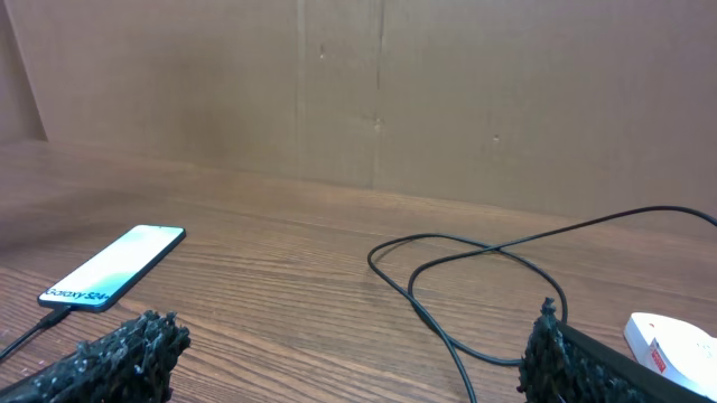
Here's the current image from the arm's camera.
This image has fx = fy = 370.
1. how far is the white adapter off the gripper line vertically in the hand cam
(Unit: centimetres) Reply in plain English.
In the end effector frame, the vertical misalignment between the approach axis and the white adapter is 16.2 centimeters down.
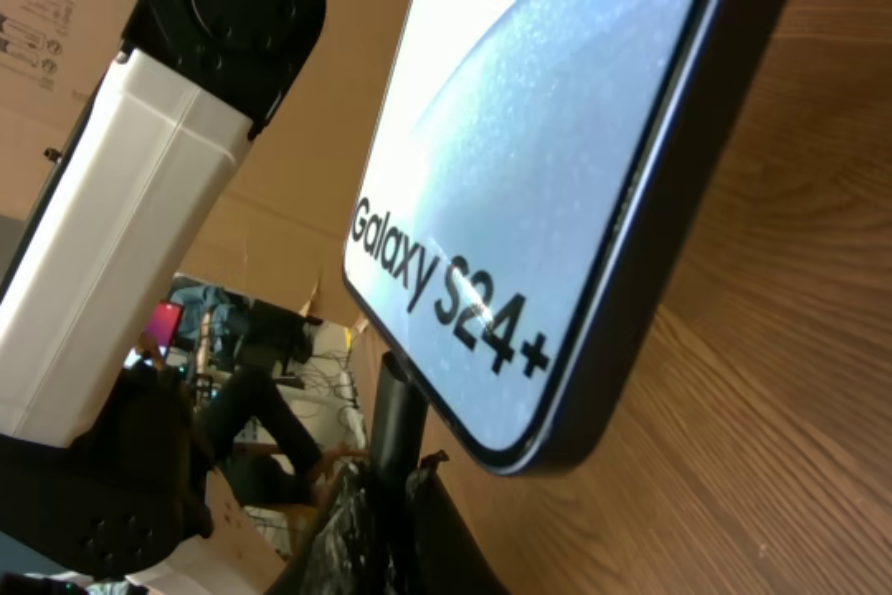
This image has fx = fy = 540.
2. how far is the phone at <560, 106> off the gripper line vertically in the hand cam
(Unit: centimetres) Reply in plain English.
In the end effector frame, the vertical misalignment between the approach axis and the phone at <560, 106> is 6.6 centimeters up.
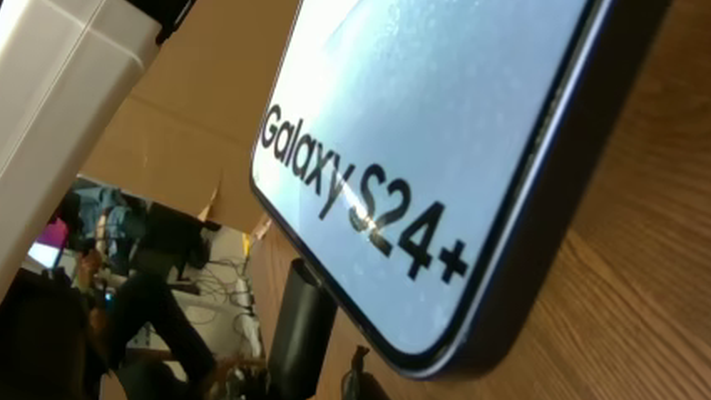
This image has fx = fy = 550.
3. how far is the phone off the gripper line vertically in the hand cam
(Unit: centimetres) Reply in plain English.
In the end effector frame, the vertical misalignment between the approach axis and the phone is 6.5 centimeters up.
